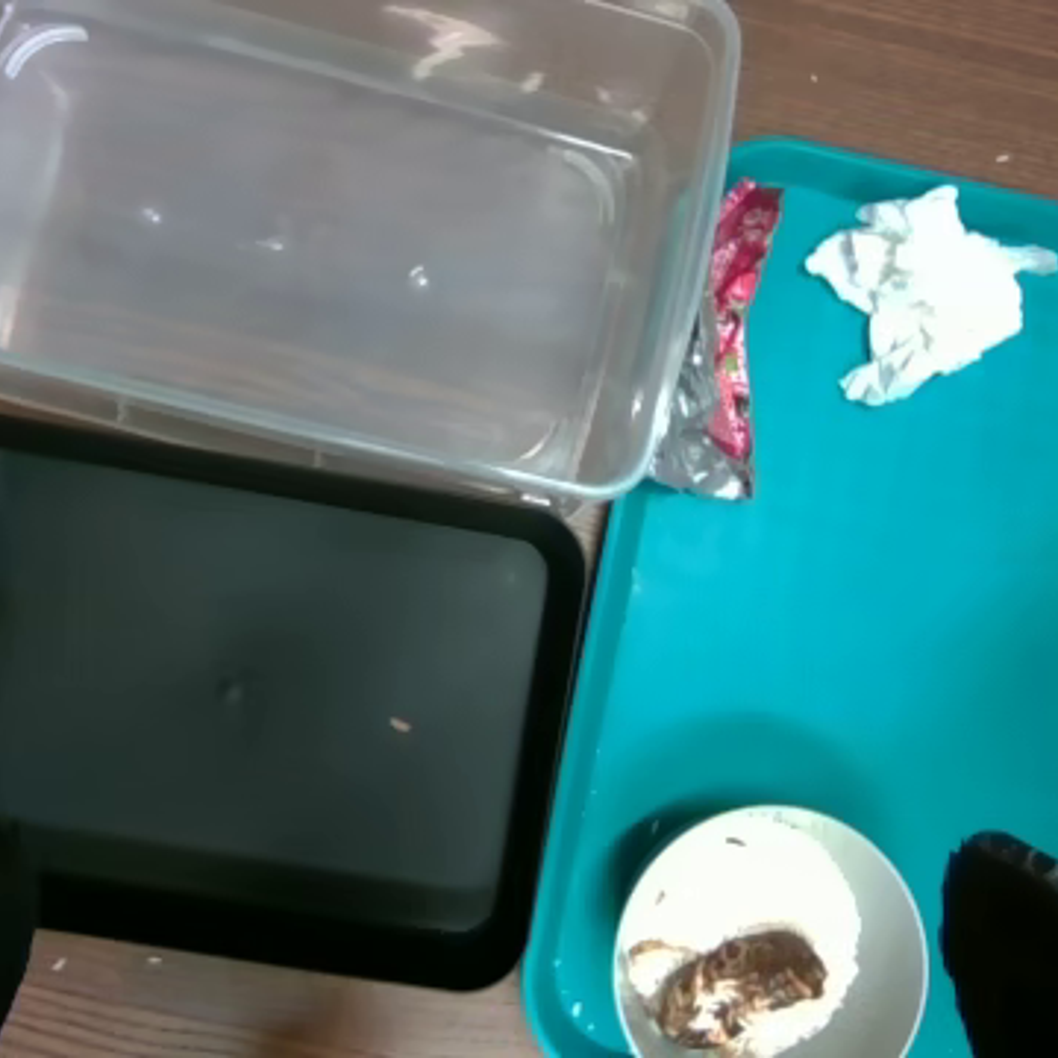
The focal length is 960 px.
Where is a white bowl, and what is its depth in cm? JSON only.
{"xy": [703, 886], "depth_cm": 39.0}
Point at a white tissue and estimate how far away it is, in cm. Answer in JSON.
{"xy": [924, 274], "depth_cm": 40.2}
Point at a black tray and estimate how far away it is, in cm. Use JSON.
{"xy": [213, 659], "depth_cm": 39.6}
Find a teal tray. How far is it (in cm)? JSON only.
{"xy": [897, 650], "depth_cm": 41.7}
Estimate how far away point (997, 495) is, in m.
0.43
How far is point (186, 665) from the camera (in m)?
0.40
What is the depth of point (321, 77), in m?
0.42
